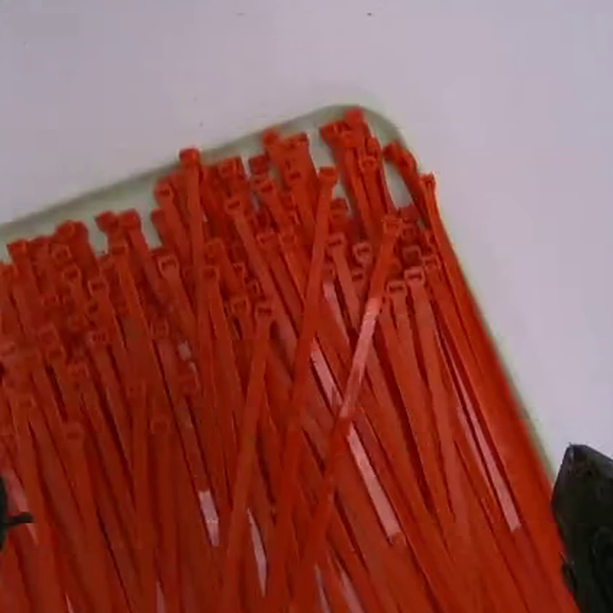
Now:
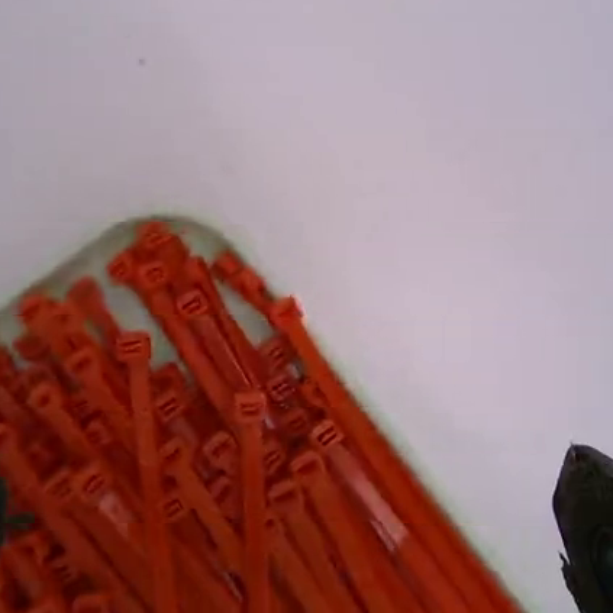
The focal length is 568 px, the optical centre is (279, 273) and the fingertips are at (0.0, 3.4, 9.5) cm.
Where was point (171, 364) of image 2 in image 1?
[343, 199]
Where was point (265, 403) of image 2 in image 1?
[399, 228]
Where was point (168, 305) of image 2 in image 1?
[353, 160]
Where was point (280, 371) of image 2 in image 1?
[409, 223]
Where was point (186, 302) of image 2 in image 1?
[364, 160]
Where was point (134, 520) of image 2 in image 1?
[301, 272]
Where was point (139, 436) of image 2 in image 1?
[317, 228]
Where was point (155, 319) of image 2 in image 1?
[342, 167]
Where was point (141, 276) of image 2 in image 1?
[341, 136]
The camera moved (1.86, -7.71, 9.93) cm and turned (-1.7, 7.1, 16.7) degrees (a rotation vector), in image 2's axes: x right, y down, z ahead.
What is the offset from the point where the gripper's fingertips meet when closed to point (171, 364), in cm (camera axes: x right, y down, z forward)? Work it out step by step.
In image 1: (343, 199)
Lens distortion: small
Corrected for the turn = (343, 199) rotated by (1.7, -7.1, -16.7) degrees = (247, 177)
Disparity in y = 177 - 364 = -187 px
Pixels from centre = 177 - 273 = -96 px
Depth = (focal length * move down - pixels from centre * move ahead) / disparity = (568 * (-7.71) - (-96) * 9.93) / (-187) = (-4379.28 - (-953.28)) / (-187) = -3426 / (-187) = 18.3 cm
Right of the camera = (x - centre x) * depth / focal length = (171 - 279) * 18.3 / 568 = -3.5 cm
Down from the camera = (y - centre y) * depth / focal length = (364 - 273) * 18.3 / 568 = 2.9 cm
From the fingertips = (right, down, depth) - fingertips = (-3.5, 2.9, 18.3) - (0.0, 3.4, 9.5) = (-3.5, -0.5, 8.8) cm
Between the fingers? no
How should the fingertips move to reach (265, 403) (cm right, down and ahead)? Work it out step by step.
In image 1: (399, 228)
Lens distortion: small
Corrected for the turn = (399, 228) rotated by (1.7, -7.1, -16.7) degrees = (308, 190)
Disparity in y = 190 - 403 = -213 px
Pixels from centre = 190 - 273 = -83 px
Depth = (focal length * move down - pixels from centre * move ahead) / disparity = (568 * (-7.71) - (-83) * 9.93) / (-213) = (-4379.28 - (-824.19)) / (-213) = -3555.09 / (-213) = 16.7 cm
Right of the camera = (x - centre x) * depth / focal length = (265 - 279) * 16.7 / 568 = -0.4 cm
Down from the camera = (y - centre y) * depth / focal length = (403 - 273) * 16.7 / 568 = 3.8 cm
From the fingertips = (right, down, depth) - fingertips = (-0.4, 3.8, 16.7) - (0.0, 3.4, 9.5) = (-0.4, 0.4, 7.2) cm
Between the fingers? no
